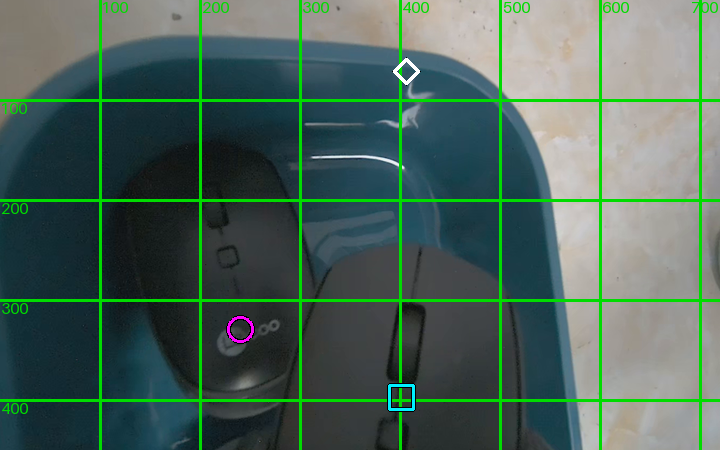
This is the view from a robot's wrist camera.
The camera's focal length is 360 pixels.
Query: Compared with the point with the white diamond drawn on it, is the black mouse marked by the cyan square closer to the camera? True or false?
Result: True
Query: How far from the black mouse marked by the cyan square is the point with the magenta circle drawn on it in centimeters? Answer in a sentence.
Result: The 3D distance between the point with the magenta circle drawn on it and the black mouse marked by the cyan square comes to 6.8 centimeters.
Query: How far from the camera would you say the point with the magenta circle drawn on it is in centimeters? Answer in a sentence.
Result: In camera coordinates, the point with the magenta circle drawn on it has a depth of 12.0 centimeters.
